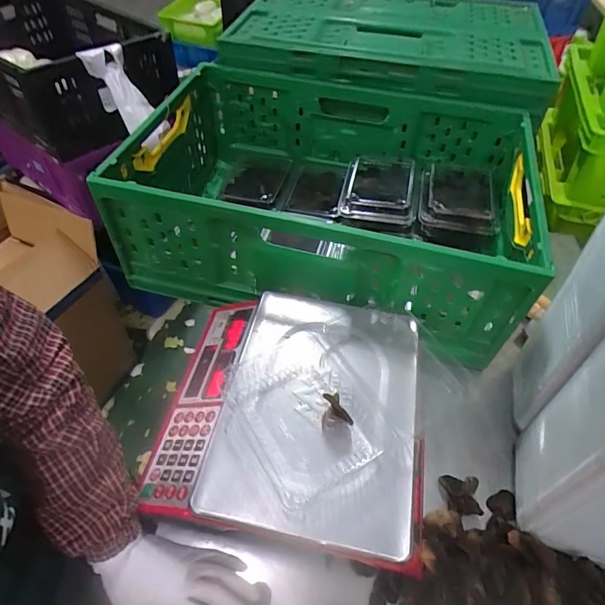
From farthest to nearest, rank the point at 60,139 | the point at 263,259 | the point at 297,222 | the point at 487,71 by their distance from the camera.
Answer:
the point at 60,139
the point at 487,71
the point at 263,259
the point at 297,222

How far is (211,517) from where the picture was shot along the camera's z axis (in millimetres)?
425

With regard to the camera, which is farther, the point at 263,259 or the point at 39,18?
the point at 39,18

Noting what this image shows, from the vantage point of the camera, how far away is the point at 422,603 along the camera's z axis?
450 millimetres

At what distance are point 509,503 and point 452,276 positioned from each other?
0.962 feet

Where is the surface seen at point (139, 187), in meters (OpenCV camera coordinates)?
(-0.213, -0.151, 0.553)

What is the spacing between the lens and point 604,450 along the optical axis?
351 millimetres

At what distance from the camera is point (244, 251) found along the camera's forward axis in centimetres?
60.5

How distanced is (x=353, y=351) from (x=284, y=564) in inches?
10.44

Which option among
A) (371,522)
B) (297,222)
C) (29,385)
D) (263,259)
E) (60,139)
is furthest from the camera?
(60,139)

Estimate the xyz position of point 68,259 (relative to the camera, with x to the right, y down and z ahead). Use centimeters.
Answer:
(-66.7, -12.2, 120.3)

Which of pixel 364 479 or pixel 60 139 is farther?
pixel 60 139

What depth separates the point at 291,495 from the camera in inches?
16.87

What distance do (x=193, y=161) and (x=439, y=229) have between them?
53.3cm

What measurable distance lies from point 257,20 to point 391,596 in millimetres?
1007

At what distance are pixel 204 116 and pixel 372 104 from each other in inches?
13.15

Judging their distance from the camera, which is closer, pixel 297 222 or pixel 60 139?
pixel 297 222

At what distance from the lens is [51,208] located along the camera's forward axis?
1.13 m

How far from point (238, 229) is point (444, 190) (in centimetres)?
46.7

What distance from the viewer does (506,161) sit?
0.77m

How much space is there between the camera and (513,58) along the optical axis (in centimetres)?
72.8

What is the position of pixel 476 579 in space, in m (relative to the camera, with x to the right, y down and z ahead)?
(0.184, 0.293, 0.442)

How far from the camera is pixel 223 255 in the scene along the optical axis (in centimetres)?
61.7
